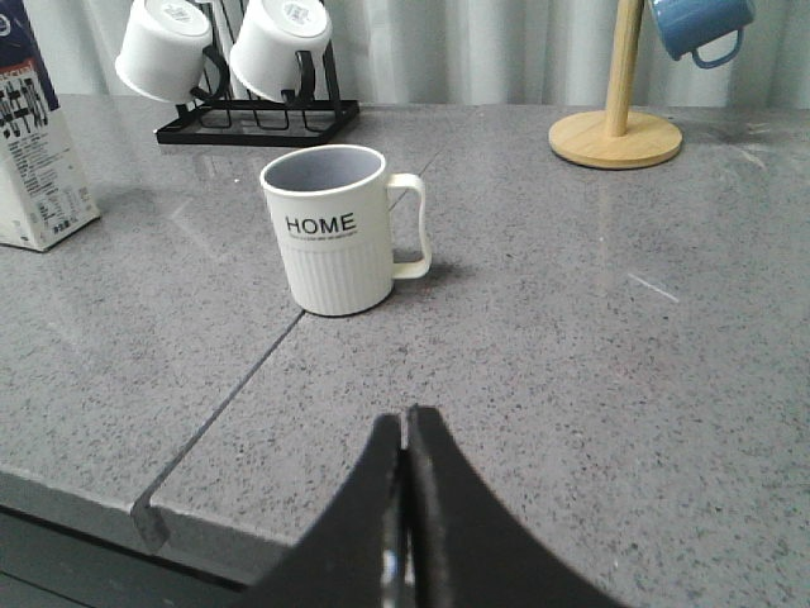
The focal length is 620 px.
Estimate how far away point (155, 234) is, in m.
0.569
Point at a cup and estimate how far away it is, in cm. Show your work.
Pixel: (324, 174)
Endpoints: (331, 145), (375, 304)
Size in the image = √((375 - 331)² + (304 - 145)²) = 165 px
Actual size ≈ 11.3 cm
Distance = focal length · actual size / size in the image = 620 · 11.3 / 165 = 42.5 cm
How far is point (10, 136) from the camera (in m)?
0.511
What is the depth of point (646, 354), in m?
0.363
